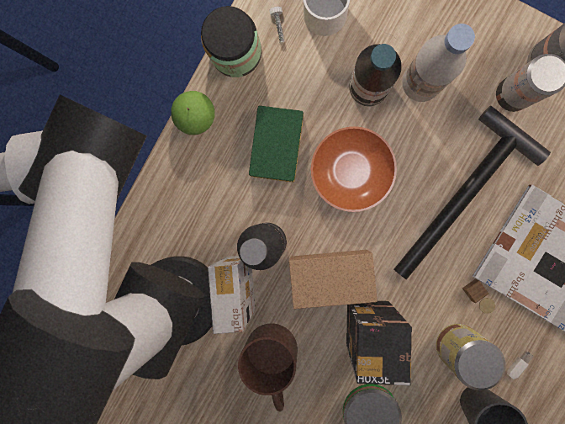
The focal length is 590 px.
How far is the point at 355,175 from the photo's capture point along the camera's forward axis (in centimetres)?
89.8

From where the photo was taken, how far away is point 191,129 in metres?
0.864

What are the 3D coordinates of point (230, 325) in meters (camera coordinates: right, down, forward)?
(-0.065, 0.142, 0.735)

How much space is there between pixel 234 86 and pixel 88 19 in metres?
0.928

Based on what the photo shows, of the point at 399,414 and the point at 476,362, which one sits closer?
the point at 476,362

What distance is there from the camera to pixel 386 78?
2.491 ft

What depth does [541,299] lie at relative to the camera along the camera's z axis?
0.875m

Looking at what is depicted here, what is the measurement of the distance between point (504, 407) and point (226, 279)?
44.4 centimetres

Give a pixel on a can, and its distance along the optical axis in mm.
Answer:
[471, 357], 773 mm

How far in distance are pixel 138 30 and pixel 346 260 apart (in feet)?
3.628

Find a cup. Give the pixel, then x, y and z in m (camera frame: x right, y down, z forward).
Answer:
(493, 415), at (0.310, 0.299, 0.872)

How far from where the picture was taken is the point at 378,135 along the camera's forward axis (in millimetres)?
870

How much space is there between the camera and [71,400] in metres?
0.417

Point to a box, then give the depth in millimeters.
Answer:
(332,278), 818 millimeters

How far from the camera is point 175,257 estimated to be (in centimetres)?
89.0

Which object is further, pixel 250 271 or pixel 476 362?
pixel 250 271

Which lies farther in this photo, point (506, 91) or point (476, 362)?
point (506, 91)

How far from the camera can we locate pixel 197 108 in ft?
2.799

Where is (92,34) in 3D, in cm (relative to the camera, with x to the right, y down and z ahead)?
(-53.2, -49.7, 163.4)

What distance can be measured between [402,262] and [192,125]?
1.213 ft
